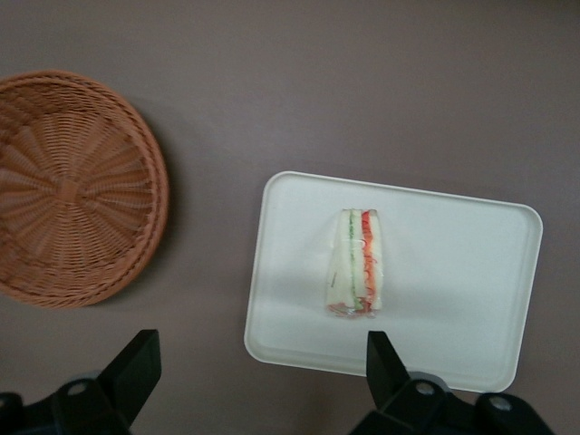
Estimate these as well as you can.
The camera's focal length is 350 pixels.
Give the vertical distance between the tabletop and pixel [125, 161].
17 mm
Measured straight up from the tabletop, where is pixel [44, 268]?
19 mm
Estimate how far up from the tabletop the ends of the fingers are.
324 mm
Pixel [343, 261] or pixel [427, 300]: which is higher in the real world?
pixel [343, 261]
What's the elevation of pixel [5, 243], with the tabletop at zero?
19 mm
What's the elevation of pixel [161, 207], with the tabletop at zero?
60 mm
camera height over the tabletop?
483 mm
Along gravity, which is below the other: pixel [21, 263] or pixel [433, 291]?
pixel [433, 291]
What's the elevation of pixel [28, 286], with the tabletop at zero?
43 mm
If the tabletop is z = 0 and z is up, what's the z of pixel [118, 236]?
16 mm
